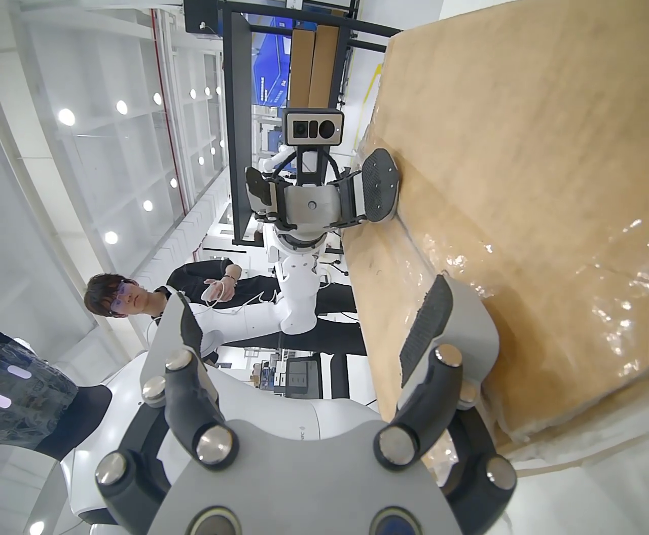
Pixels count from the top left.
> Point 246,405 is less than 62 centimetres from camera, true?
Yes
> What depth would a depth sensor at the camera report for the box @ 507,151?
10.1 centimetres
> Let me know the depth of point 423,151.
16.8 centimetres
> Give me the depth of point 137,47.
407.3 centimetres
